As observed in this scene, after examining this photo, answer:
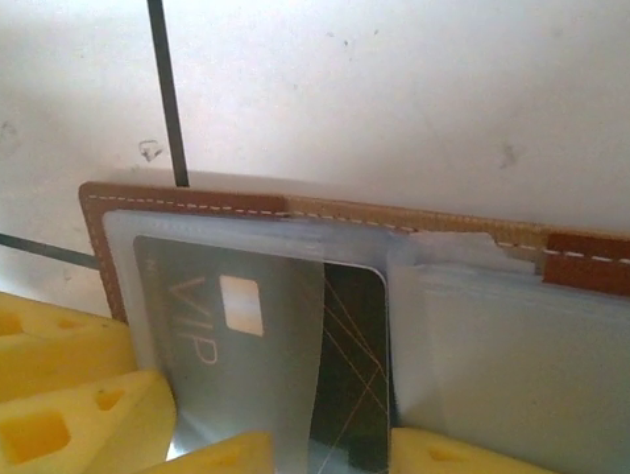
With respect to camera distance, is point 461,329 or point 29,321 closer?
point 461,329

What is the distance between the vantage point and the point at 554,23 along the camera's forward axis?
6.3cm

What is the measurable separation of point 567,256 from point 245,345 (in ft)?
0.190

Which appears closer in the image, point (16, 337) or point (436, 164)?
point (436, 164)

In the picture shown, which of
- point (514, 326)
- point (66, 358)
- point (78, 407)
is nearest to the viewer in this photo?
point (514, 326)

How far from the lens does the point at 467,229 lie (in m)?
0.076

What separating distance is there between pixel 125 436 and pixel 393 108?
0.074 meters

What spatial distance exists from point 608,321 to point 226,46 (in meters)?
0.073

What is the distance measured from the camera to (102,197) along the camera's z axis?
0.401 ft

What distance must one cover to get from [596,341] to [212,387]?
7.2 centimetres

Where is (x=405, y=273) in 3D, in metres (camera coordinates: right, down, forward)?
(0.013, 0.006, 0.077)

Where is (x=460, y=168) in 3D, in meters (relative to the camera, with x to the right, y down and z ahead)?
(0.021, -0.010, 0.075)

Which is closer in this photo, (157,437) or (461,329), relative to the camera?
(461,329)

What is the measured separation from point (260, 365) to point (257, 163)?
0.037 meters

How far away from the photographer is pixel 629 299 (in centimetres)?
6.6

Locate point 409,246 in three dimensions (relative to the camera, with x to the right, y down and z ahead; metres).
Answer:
(0.014, 0.001, 0.079)

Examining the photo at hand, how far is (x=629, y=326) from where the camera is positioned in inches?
2.53

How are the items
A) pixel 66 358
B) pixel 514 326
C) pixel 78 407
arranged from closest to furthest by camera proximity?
pixel 514 326, pixel 78 407, pixel 66 358

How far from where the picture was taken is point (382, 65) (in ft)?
0.251

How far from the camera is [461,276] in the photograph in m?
0.074

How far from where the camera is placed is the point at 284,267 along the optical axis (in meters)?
0.088

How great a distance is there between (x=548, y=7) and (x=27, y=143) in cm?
12.4

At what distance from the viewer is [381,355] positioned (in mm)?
82
